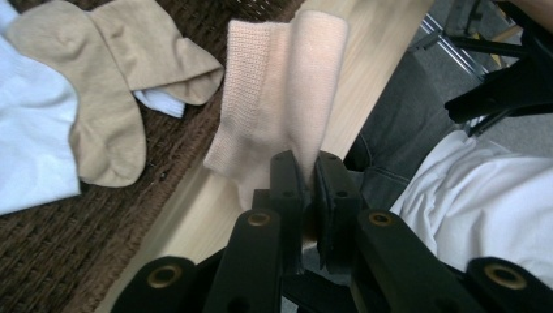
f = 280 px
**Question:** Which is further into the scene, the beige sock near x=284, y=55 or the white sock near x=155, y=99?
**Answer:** the white sock

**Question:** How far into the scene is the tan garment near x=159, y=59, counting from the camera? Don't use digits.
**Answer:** two hundred sixty millimetres

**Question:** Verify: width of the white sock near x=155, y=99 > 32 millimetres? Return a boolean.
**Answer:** false

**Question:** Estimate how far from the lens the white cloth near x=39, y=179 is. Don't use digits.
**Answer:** two hundred forty millimetres

